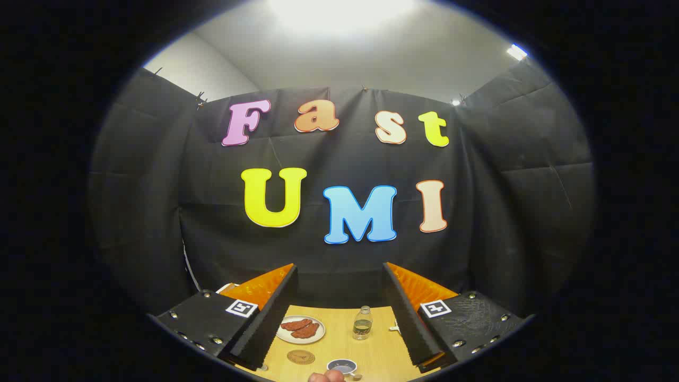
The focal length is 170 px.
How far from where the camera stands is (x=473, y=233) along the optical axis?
0.779 meters

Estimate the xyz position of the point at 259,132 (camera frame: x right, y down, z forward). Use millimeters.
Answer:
(-419, -369, 733)

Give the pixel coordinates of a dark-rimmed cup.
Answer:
[342,366]

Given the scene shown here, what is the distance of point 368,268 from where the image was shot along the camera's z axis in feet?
2.442

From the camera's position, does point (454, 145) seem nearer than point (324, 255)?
No

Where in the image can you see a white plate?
(300,329)

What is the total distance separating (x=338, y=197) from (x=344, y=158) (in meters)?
0.207

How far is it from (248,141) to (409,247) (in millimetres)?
988

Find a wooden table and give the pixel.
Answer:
[382,349]

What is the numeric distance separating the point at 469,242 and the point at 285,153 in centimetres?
114.5

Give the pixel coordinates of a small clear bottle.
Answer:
[362,323]

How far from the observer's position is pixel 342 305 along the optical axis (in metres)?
0.713

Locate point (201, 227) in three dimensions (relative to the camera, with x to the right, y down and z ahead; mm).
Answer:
(-728, 176, 654)

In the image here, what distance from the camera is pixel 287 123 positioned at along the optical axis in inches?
29.70

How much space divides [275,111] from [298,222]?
656 mm

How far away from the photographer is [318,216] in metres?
0.740

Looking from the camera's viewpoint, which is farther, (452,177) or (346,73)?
(346,73)

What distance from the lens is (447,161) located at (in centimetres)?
82.3

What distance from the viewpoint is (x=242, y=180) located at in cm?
70.2

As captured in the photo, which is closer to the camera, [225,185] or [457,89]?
[225,185]

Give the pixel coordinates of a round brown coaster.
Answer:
(300,356)

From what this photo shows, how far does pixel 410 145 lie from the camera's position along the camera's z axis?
815mm
